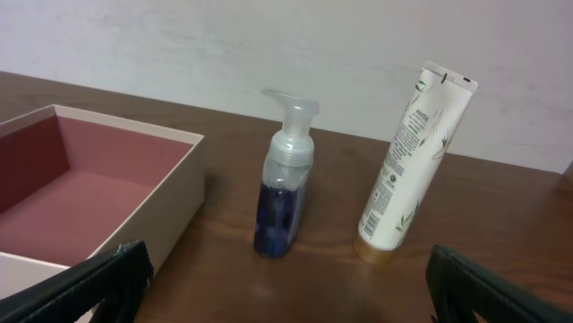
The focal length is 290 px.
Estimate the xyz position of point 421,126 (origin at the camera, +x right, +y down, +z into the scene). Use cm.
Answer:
(12.1, -3.0, 25.5)

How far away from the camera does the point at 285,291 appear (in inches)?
10.87

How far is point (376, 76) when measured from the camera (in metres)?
0.542

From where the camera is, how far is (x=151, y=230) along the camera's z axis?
244mm

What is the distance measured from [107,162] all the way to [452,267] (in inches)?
15.49

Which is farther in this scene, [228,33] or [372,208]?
[228,33]

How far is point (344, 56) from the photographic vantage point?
1.741ft

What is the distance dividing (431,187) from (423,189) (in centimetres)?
23.6

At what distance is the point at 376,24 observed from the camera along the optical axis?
497mm

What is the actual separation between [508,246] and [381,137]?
0.953 feet

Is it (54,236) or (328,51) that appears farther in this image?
(328,51)

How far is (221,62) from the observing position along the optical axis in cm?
56.8

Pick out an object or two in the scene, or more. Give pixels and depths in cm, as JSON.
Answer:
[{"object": "pump bottle", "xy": [285, 197], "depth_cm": 27.1}]

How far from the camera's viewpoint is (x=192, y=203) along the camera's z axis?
329 millimetres

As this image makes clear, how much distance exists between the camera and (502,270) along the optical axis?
34.1 centimetres

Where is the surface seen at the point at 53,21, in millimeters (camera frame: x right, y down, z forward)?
(-459, -274, 572)

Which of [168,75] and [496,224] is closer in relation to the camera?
[496,224]

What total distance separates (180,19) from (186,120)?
18.7cm
